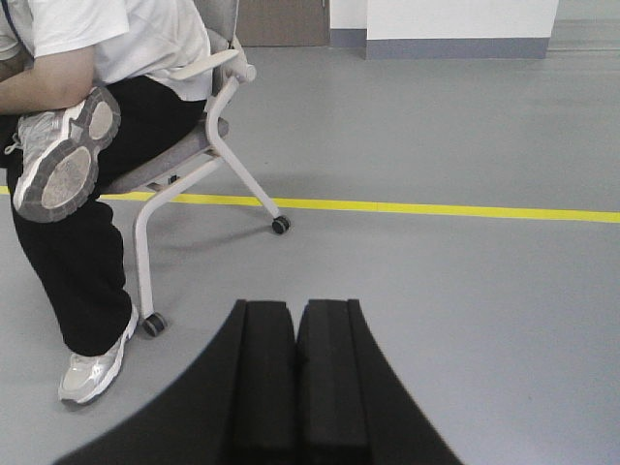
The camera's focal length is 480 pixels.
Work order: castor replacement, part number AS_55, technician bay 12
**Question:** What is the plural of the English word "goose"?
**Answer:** Geese

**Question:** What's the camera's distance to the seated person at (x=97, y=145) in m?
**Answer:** about 0.89 m

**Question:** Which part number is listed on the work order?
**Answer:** AS_55

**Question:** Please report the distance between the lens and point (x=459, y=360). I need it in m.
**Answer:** about 1.10 m

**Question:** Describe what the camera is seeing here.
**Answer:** The view shows an indoor space with a mostly empty grey floor. Someone is sitting with one leg crossed over the other at the left, and their head is out of view. Dark gripper fingers reach in from the bottom edge.

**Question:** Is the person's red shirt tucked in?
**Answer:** The shirt isn't red; it's white.

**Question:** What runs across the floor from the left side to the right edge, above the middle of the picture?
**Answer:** A yellow line

